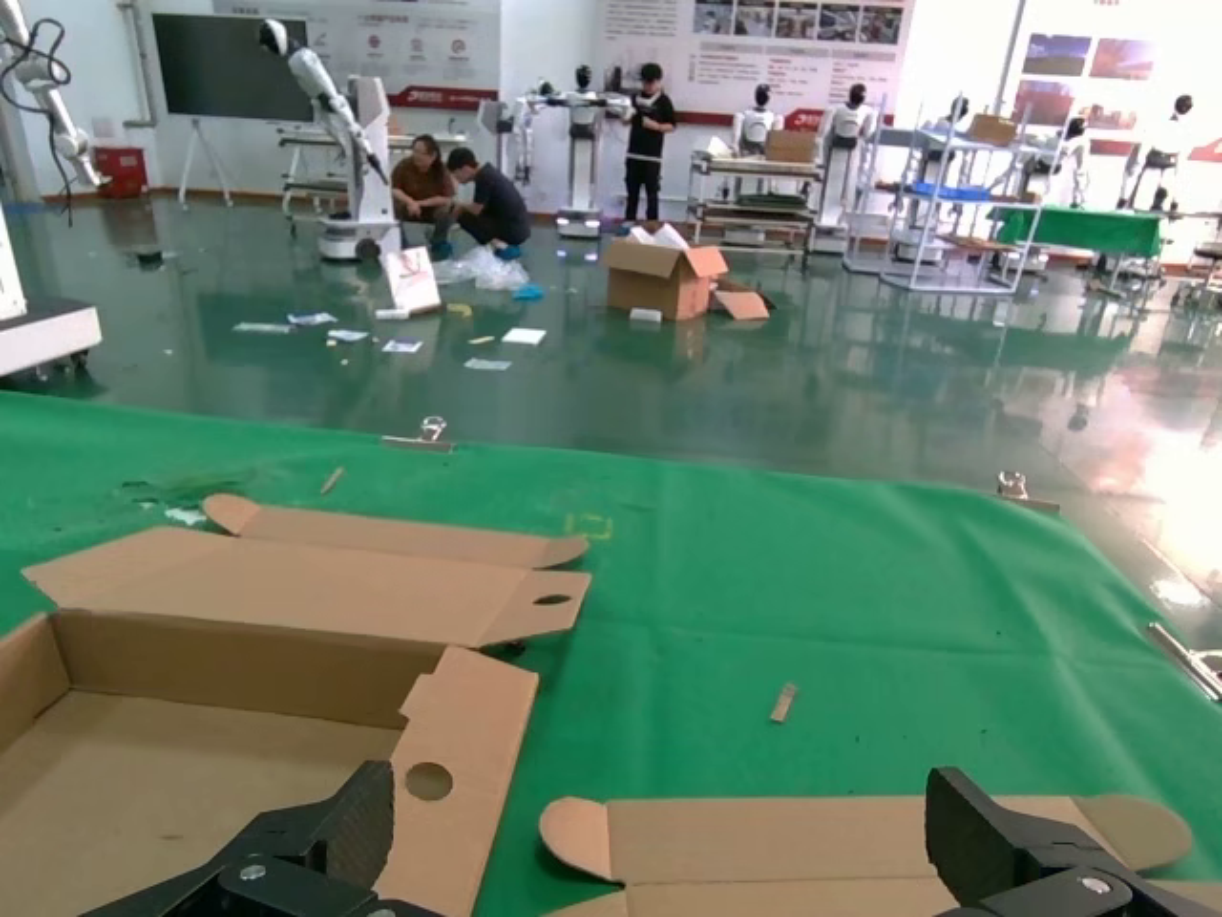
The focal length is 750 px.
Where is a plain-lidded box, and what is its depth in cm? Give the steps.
Pixel: (659, 277)
Endpoints: (610, 276), (709, 285)
Span in pixels = √((709 - 610)² + (285 - 276)²) = 99 px
Actual span ≈ 55.1 cm
Depth = focal length × actual span / span in pixels = 750 × 55.1 / 99 = 417.4 cm
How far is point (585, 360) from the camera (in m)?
3.447
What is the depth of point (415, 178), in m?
4.617
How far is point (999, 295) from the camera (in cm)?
474.3
